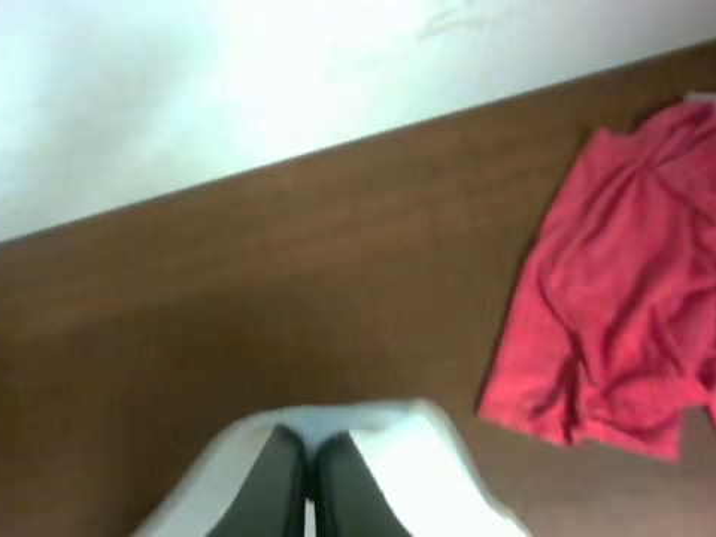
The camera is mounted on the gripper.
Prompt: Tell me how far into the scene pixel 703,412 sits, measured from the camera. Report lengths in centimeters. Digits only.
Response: 44.6

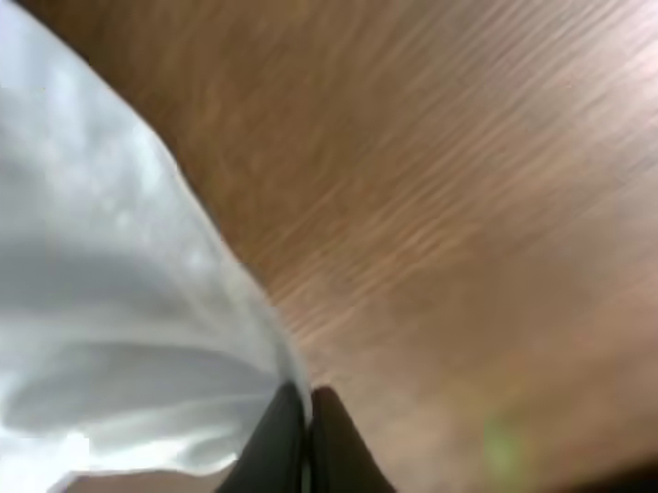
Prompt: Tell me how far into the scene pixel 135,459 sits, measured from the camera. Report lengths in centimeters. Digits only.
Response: 14.8

